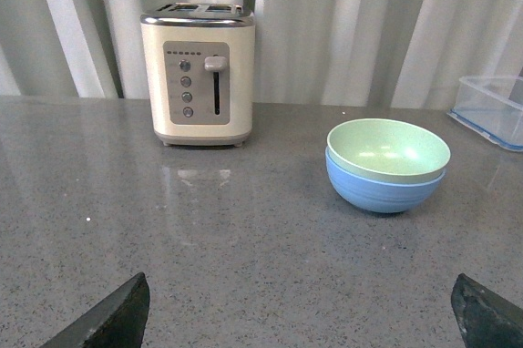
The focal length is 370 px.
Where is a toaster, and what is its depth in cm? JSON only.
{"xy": [199, 45], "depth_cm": 46.2}
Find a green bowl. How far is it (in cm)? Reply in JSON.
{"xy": [377, 149], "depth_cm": 48.0}
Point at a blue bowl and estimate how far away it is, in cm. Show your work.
Location: (375, 196)
Endpoints: (328, 175), (430, 194)
Size in pixels = √((430 − 328)² + (194 − 175)²) = 104 px
True size ≈ 11.2 cm
Depth = focal length × true size / size in pixels = 370 × 11.2 / 104 = 39.8 cm
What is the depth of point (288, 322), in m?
0.286
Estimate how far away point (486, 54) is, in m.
0.743
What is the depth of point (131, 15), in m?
0.673
